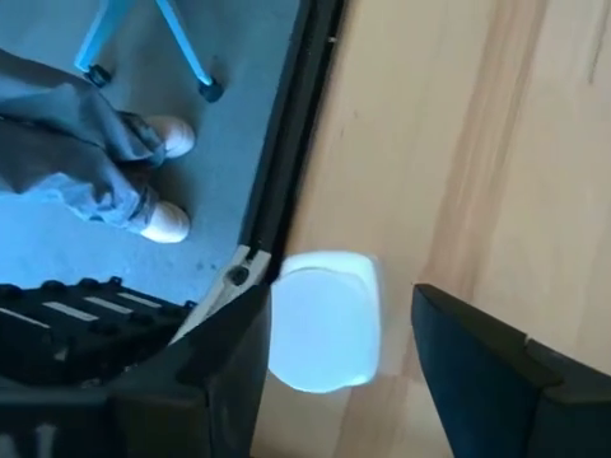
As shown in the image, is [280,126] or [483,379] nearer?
[483,379]

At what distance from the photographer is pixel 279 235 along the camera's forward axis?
0.21m

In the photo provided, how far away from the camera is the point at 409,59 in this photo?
0.20 m

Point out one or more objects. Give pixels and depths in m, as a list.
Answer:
- large white bottle [327,317]: 0.118 m

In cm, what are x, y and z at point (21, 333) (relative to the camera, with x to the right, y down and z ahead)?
(-16.8, 6.2, 24.2)

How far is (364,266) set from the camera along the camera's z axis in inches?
5.31

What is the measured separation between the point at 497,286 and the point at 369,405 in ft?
0.26

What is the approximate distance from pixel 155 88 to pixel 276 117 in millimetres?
1032

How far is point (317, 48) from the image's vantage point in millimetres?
209

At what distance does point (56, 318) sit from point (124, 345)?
0.05 m

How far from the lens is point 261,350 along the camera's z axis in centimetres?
8.8

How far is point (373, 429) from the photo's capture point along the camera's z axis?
0.19 meters

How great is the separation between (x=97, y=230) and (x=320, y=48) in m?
1.07

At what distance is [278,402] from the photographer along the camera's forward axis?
0.672 ft

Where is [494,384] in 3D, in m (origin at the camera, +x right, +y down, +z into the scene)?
(0.033, 0.027, 0.072)

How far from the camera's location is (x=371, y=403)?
0.636 feet

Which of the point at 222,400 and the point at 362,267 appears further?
the point at 362,267
